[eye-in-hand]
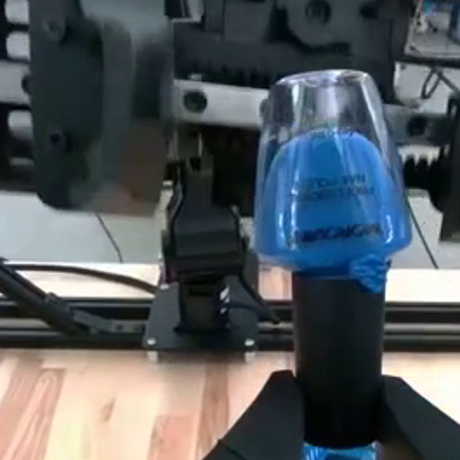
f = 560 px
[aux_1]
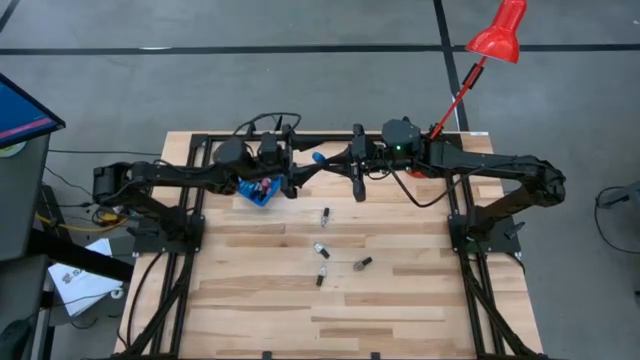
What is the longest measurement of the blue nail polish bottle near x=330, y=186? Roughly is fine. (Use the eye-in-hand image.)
32 mm
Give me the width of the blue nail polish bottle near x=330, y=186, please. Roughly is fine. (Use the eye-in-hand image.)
22 mm
